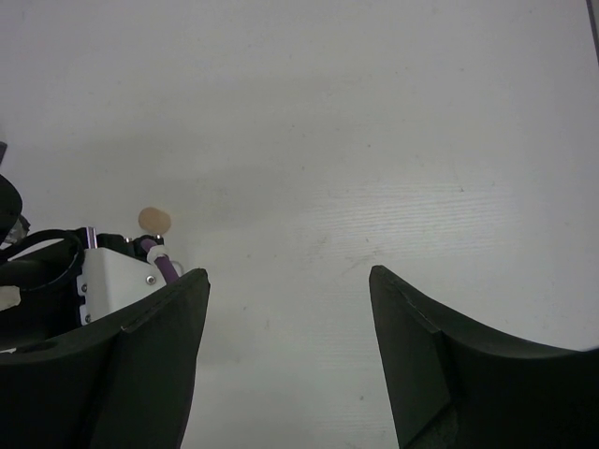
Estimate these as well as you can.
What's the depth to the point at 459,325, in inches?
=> Approximately 3.4 inches
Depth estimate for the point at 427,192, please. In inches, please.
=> Approximately 17.6 inches
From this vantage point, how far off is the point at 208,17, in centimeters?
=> Approximately 52.6 centimeters
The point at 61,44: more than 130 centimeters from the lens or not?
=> No
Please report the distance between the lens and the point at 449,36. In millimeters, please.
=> Approximately 479 millimeters
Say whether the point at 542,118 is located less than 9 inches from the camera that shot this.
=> No
